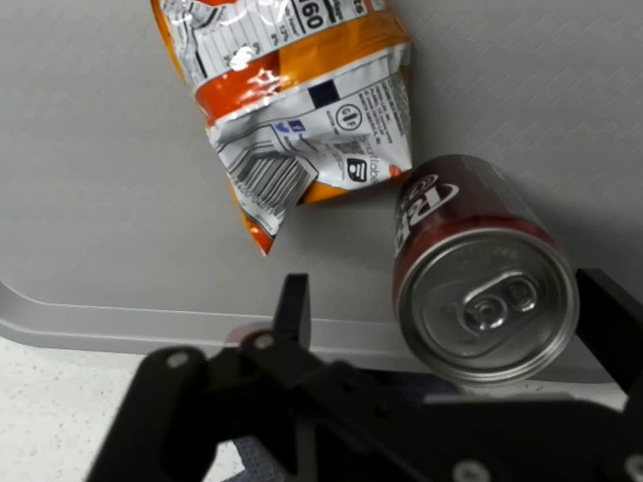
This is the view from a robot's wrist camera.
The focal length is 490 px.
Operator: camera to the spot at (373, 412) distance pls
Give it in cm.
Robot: approximately 8.3 cm
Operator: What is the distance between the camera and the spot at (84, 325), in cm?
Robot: approximately 29.6 cm
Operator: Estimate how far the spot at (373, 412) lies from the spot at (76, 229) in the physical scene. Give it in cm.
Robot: approximately 24.7 cm
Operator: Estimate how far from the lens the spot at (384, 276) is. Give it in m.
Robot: approximately 0.262 m
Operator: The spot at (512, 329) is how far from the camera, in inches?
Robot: approximately 5.8 in
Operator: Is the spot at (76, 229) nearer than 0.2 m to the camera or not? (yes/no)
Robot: no
